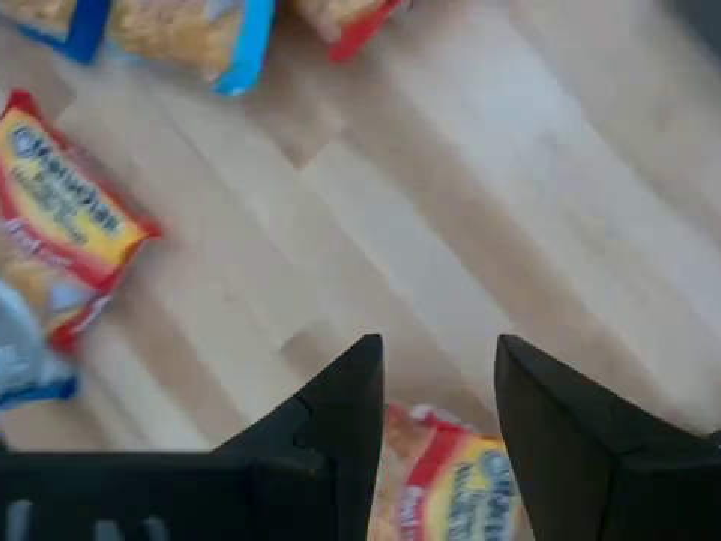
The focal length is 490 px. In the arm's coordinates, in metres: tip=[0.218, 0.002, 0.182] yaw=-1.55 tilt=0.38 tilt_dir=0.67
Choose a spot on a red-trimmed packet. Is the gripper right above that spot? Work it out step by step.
Red-trimmed packet: at (446, 490)
Where the gripper would land: (485, 285)
Offset right in the picture ~ -0.018 m
Offset up in the picture ~ -0.116 m
Picture right, in the arm's axes = (cos(yaw), sin(yaw)) = (cos(-1.55), sin(-1.55)) = (0.021, -1.000)
Picture up, in the arm's axes = (-sin(yaw), cos(yaw)) = (1.000, 0.021)
Move = offset right * picture right + offset up * picture up = -0.018 * (0.021, -1.000) + (-0.116) * (1.000, 0.021) = (-0.116, 0.016) m
Goal = tip + move = (0.218, 0.002) + (-0.116, 0.016) = (0.102, 0.018) m
Length of the move = sqrt((-0.116)**2 + 0.016**2) = 0.117 m
Lined up (within 0.02 m)? 0.117 >= 0.02, so no
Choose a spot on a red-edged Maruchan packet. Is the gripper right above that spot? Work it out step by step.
Red-edged Maruchan packet: at (39, 215)
Where the gripper would land: (485, 285)
Offset right in the picture ~ -0.287 m
Offset up in the picture ~ 0.042 m
Picture right, in the arm's axes = (cos(yaw), sin(yaw)) = (cos(-1.55), sin(-1.55)) = (0.021, -1.000)
Picture up, in the arm's axes = (-sin(yaw), cos(yaw)) = (1.000, 0.021)
Move = offset right * picture right + offset up * picture up = -0.287 * (0.021, -1.000) + 0.042 * (1.000, 0.021) = (0.036, 0.288) m
Goal = tip + move = (0.218, 0.002) + (0.036, 0.288) = (0.254, 0.290) m
Length of the move = sqrt(0.036**2 + 0.288**2) = 0.290 m
Lined up (within 0.02 m)? 0.290 >= 0.02, so no
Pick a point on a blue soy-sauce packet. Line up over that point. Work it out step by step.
Blue soy-sauce packet: at (63, 23)
Where the gripper would land: (485, 285)
Offset right in the picture ~ -0.264 m
Offset up in the picture ~ 0.164 m
Picture right, in the arm's axes = (cos(yaw), sin(yaw)) = (cos(-1.55), sin(-1.55)) = (0.021, -1.000)
Picture up, in the arm's axes = (-sin(yaw), cos(yaw)) = (1.000, 0.021)
Move = offset right * picture right + offset up * picture up = -0.264 * (0.021, -1.000) + 0.164 * (1.000, 0.021) = (0.158, 0.267) m
Goal = tip + move = (0.218, 0.002) + (0.158, 0.267) = (0.376, 0.269) m
Length of the move = sqrt(0.158**2 + 0.267**2) = 0.310 m
Lined up to begin with (within 0.02 m)? 0.310 >= 0.02, so no
